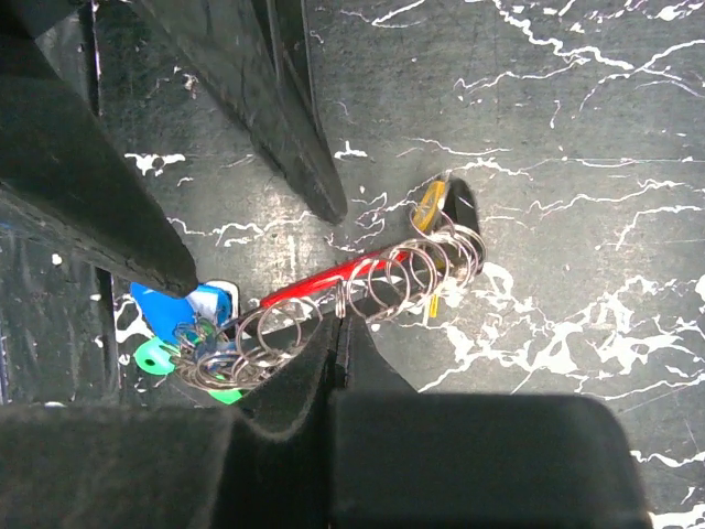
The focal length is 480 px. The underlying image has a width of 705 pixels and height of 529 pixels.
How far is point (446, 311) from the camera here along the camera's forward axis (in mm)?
247

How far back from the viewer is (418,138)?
238 mm

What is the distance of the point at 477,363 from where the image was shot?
250mm

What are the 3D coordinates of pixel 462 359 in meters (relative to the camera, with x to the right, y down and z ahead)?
(0.058, 0.050, 0.250)

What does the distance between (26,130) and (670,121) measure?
0.258 meters

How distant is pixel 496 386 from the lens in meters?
0.250

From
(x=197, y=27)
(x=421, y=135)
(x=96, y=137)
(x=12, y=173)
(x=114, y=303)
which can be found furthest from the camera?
(x=114, y=303)

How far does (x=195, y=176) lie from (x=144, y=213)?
0.126 m

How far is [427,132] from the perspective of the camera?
0.237m

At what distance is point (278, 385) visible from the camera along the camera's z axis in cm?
8.9

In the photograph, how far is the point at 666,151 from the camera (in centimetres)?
22.7

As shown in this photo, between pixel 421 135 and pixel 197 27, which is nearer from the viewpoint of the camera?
pixel 197 27

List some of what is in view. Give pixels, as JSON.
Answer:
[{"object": "chain", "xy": [384, 281]}]

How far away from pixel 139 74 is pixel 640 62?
248 mm

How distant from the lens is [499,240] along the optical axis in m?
0.240

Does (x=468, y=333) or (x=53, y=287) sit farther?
(x=53, y=287)

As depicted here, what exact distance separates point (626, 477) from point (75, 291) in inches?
11.62

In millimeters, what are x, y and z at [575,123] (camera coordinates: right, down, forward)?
(109, -68, 229)
